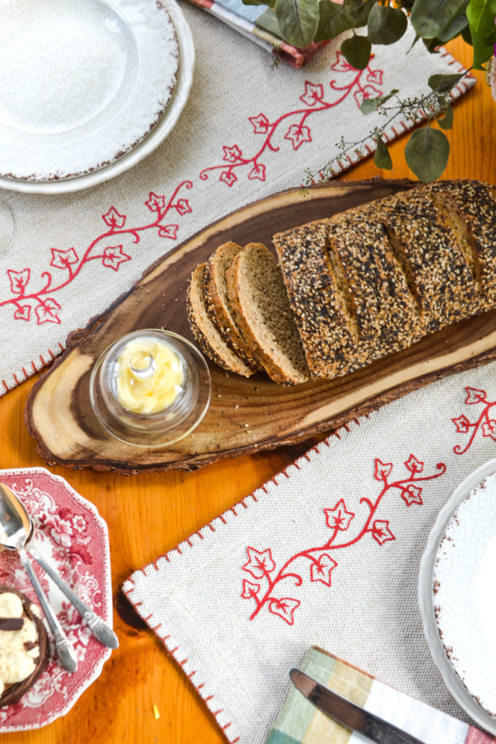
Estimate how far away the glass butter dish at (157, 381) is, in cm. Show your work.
Edges: (89, 388), (210, 388)
Real size ~ 10.4 cm
Size in pixels = 210 - 89 = 121 px
Focal length ~ 1350 px
Depth = focal length * real size / size in pixels = 1350 * 10.4 / 121 = 116.0 cm
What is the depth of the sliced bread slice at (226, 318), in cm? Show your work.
Edges: (230, 242), (253, 368)
Real size ~ 11.0 cm
Size in pixels = sqrt((253 - 230)**2 + (368 - 242)**2) = 128 px
Depth = focal length * real size / size in pixels = 1350 * 11.0 / 128 = 116.0 cm
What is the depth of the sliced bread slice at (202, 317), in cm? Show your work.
Edges: (197, 266), (248, 377)
Real size ~ 10.5 cm
Size in pixels = sqrt((248 - 197)**2 + (377 - 266)**2) = 122 px
Depth = focal length * real size / size in pixels = 1350 * 10.5 / 122 = 116.2 cm
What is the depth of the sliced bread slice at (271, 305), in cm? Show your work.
Edges: (247, 243), (287, 384)
Real size ~ 12.5 cm
Size in pixels = sqrt((287 - 247)**2 + (384 - 243)**2) = 147 px
Depth = focal length * real size / size in pixels = 1350 * 12.5 / 147 = 114.8 cm
